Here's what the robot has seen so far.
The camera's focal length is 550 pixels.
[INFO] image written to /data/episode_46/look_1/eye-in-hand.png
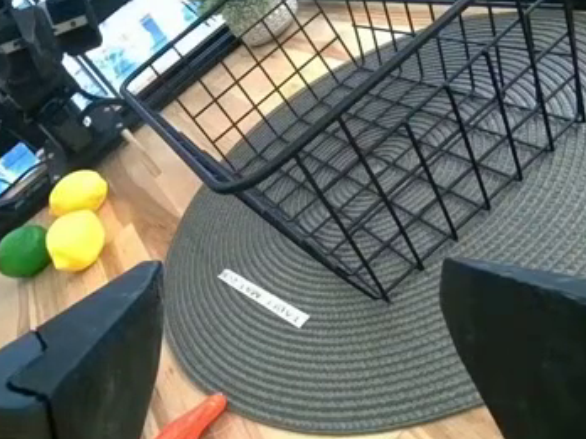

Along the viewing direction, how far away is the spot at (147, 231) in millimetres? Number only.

512

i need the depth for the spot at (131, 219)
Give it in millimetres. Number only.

546

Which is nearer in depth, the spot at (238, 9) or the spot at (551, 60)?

spot at (551, 60)

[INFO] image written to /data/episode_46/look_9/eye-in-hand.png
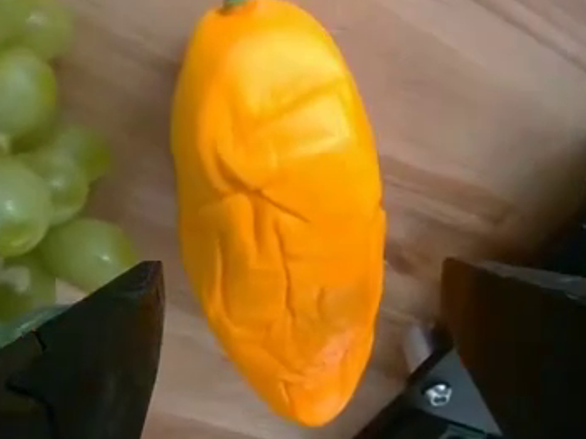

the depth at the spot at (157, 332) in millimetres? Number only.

100

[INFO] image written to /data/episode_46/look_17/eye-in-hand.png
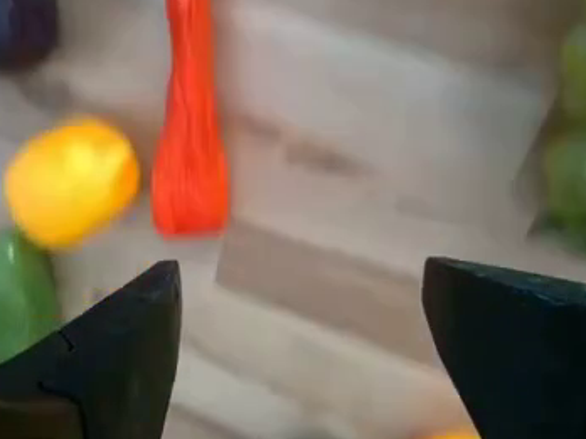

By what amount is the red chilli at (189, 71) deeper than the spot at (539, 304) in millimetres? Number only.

122

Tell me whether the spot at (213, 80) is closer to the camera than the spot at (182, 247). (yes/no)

yes

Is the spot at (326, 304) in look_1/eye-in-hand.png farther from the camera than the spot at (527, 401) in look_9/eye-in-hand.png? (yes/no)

yes

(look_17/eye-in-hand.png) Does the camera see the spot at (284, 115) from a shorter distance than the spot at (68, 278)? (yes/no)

yes

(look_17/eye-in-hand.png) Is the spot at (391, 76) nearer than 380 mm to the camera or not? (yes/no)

yes

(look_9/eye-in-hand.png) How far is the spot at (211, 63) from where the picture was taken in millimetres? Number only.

108

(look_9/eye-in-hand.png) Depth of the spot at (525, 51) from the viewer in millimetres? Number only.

152

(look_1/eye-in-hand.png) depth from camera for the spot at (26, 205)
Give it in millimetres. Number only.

705

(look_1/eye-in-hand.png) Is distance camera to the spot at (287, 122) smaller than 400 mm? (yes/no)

no

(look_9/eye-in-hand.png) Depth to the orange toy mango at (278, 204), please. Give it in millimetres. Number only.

112

